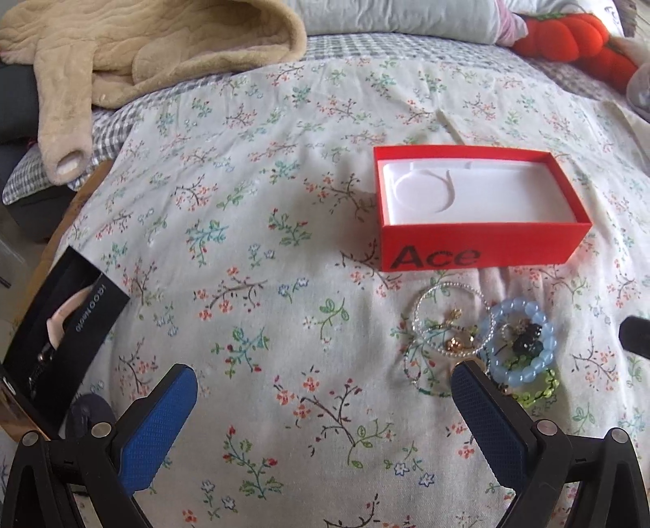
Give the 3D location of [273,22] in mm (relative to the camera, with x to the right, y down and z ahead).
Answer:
(-101, -482, 416)

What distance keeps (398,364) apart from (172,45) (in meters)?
0.868

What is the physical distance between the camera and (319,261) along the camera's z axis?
0.801ft

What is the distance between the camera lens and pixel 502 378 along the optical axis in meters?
0.174

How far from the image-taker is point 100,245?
0.298 metres

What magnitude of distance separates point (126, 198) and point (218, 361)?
0.975 ft

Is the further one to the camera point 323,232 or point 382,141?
point 382,141

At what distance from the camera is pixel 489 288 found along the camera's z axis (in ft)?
0.719

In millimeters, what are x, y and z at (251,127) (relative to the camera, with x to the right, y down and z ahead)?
(-114, -226, 413)

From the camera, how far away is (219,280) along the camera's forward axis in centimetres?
24.4

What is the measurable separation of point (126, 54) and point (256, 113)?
1.961 feet

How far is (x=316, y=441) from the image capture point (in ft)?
0.557

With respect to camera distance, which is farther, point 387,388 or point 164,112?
point 164,112

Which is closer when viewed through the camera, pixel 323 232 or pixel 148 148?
pixel 323 232

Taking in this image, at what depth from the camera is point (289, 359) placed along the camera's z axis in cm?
20.4

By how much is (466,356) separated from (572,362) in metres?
0.092

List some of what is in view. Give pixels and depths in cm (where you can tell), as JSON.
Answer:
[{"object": "light blue bead bracelet", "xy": [521, 343]}, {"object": "clear bead bracelet", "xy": [447, 317]}, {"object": "orange plush pumpkin", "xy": [576, 36]}, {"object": "black box", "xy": [61, 337]}, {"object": "open red box", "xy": [479, 243], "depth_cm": 20.0}, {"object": "beige fleece garment", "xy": [134, 53], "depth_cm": 54.3}]

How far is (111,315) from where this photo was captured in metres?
0.242
